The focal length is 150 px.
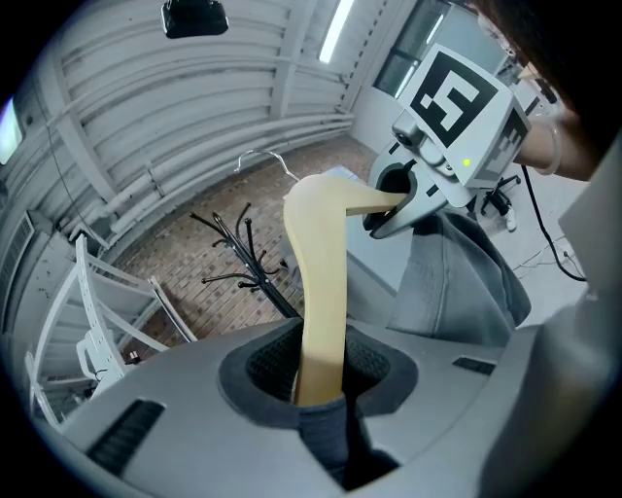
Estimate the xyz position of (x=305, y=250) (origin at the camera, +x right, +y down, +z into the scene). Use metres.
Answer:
(-0.004, 0.002, 0.091)

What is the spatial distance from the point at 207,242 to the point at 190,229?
21.5 cm

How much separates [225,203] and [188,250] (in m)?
0.526

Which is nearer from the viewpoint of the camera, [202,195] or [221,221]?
[221,221]

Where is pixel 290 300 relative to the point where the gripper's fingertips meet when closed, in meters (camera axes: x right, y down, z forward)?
(-0.167, 0.315, 0.885)

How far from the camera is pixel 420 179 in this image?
0.114 metres

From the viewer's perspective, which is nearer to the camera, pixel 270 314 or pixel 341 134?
pixel 270 314

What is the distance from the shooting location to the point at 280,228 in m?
1.238

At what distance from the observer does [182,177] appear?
88.0cm

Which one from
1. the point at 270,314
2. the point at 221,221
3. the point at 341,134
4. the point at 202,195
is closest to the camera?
the point at 221,221

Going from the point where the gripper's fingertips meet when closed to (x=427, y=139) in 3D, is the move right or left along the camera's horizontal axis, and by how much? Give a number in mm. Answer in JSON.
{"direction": "right", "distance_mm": 89}

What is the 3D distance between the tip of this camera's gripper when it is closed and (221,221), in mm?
662

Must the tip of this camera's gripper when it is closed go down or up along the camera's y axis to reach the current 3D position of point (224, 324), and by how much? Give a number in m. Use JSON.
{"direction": "down", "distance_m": 0.441}

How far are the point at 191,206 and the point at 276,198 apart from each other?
798mm

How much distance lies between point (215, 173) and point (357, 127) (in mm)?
3024

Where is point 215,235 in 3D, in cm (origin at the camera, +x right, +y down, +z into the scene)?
(-77.2, -9.5, 103.8)

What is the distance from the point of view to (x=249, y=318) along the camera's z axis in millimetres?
865

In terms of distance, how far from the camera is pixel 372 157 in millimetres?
2521

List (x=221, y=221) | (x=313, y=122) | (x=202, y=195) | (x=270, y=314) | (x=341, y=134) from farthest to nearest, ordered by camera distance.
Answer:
(x=341, y=134)
(x=313, y=122)
(x=202, y=195)
(x=270, y=314)
(x=221, y=221)

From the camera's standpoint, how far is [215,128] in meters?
1.105

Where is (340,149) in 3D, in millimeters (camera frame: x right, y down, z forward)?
(489, -1728, 2266)

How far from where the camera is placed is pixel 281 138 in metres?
1.506

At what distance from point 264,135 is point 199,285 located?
159.4 cm

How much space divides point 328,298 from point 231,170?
1.736 metres

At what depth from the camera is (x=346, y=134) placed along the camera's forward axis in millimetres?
2744

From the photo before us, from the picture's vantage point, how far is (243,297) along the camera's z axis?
0.913 meters
